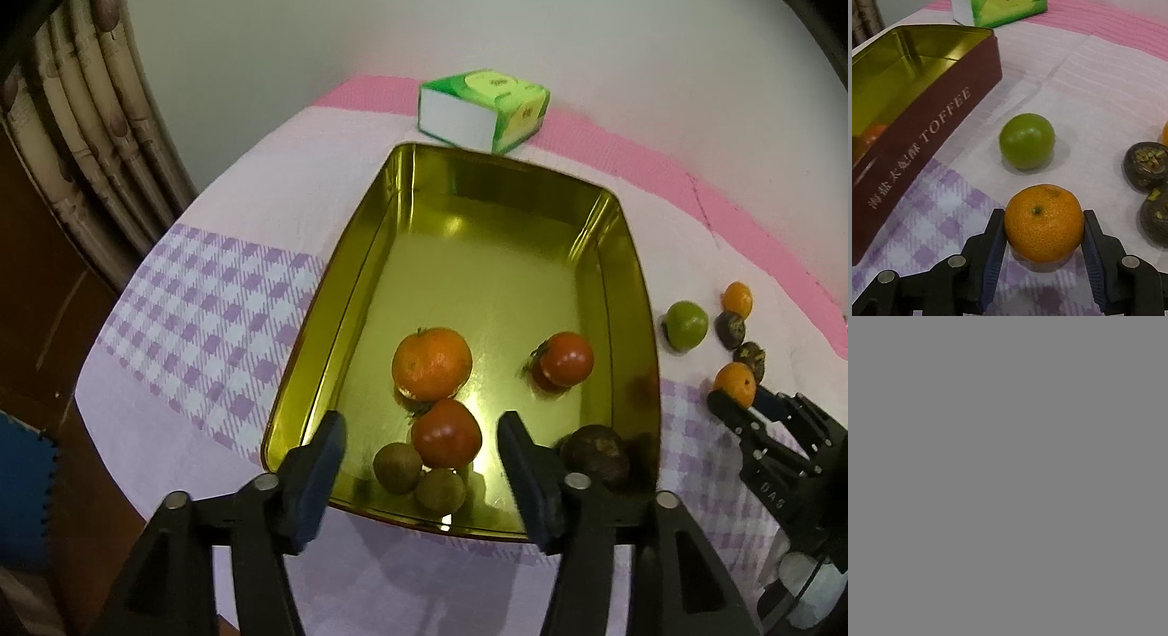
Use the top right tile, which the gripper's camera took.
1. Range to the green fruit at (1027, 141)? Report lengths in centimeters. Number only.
14.8
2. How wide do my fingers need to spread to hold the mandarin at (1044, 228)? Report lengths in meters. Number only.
0.037
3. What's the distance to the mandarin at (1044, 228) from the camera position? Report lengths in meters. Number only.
0.099
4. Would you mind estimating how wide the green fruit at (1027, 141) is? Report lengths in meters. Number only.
0.036
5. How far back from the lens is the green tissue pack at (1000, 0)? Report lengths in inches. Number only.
11.5
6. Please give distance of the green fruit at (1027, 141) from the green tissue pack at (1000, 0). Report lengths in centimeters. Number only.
26.1
